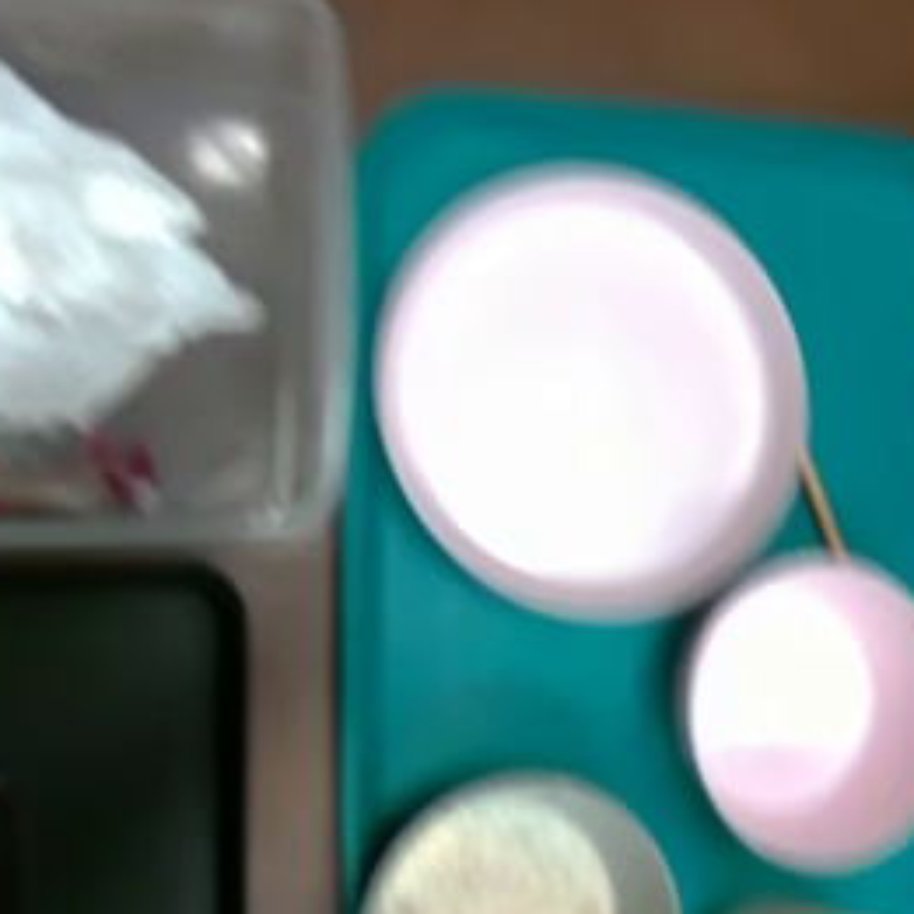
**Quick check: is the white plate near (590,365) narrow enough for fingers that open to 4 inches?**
no

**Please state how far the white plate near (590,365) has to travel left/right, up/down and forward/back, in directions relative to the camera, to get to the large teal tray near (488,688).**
1.6 inches to the left, 5.2 inches down, 1.2 inches back

